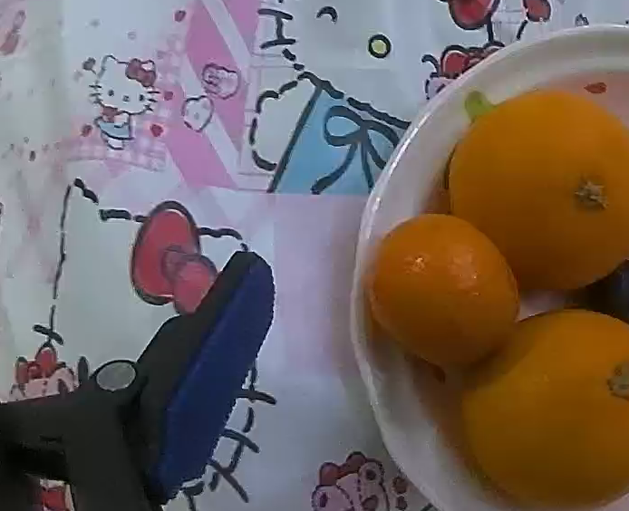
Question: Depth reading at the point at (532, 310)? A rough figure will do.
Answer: 0.17 m

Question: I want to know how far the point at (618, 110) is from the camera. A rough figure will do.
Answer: 0.18 m

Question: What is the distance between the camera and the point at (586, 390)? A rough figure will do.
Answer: 0.12 m

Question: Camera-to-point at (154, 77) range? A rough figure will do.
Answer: 0.19 m

